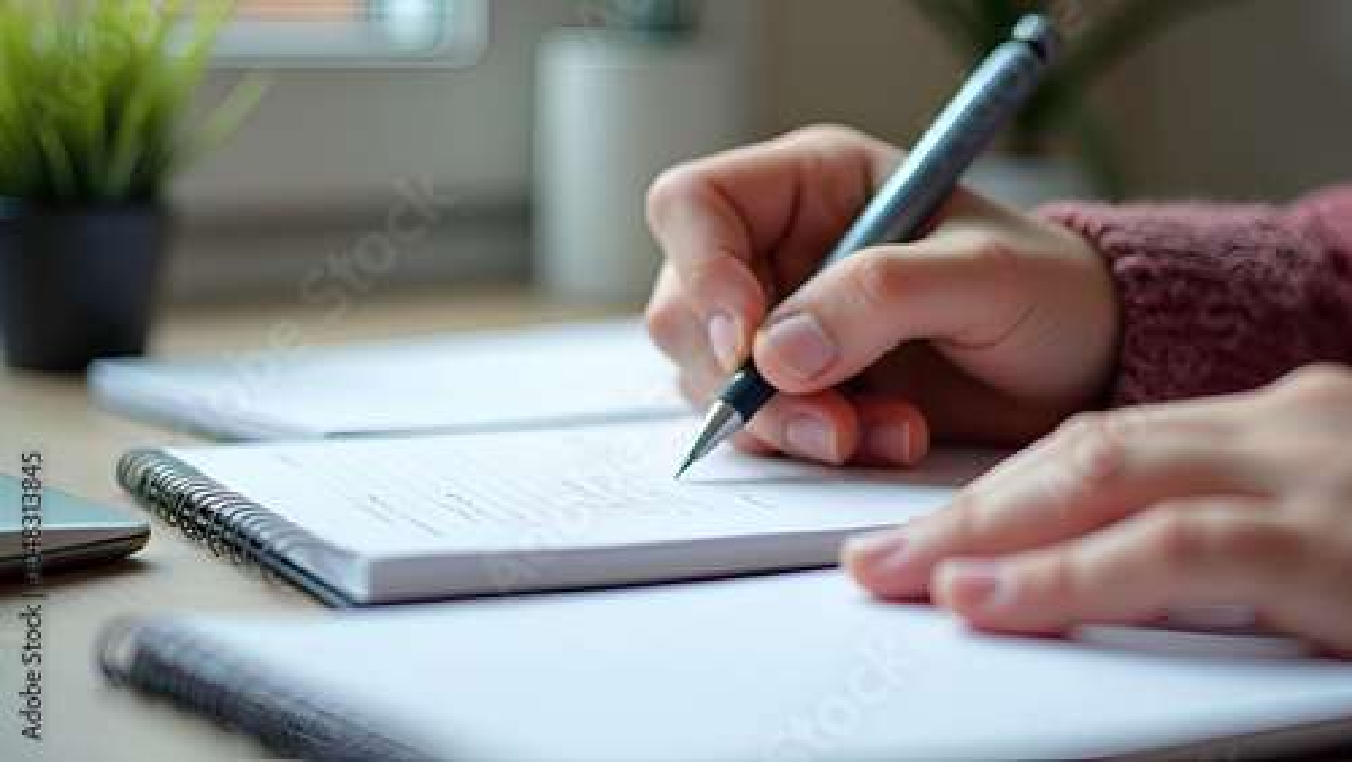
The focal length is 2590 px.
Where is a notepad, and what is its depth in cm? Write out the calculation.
Position in the image: (525, 506)
Opposite edges: (152, 506), (988, 458)
Apparent size = √((988 - 152)² + (506 - 458)²) = 837 px
Real size ≈ 18.3 cm
Distance = focal length · real size / apparent size = 2590 · 18.3 / 837 = 56.6 cm
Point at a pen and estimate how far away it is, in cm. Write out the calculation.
Position in the image: (915, 187)
Opposite edges: (677, 474), (1050, 20)
Apparent size = √((1050 - 677)² + (474 - 20)²) = 588 px
Real size ≈ 15.0 cm
Distance = focal length · real size / apparent size = 2590 · 15.0 / 588 = 66.1 cm
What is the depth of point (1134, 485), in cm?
50.3
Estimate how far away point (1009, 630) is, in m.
0.494
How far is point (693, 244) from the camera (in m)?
0.670
